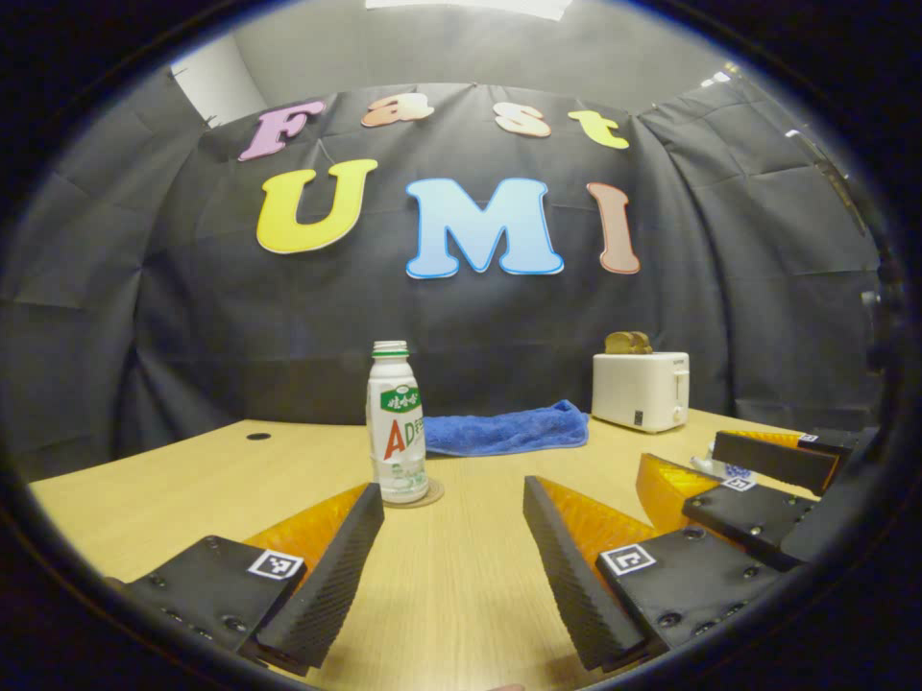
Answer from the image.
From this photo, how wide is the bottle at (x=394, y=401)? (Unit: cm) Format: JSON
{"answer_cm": 6.2}
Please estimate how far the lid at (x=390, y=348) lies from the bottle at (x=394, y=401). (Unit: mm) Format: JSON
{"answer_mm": 65}
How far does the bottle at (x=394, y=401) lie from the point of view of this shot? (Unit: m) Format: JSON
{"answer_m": 0.316}
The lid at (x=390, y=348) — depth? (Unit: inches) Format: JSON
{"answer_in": 13.1}
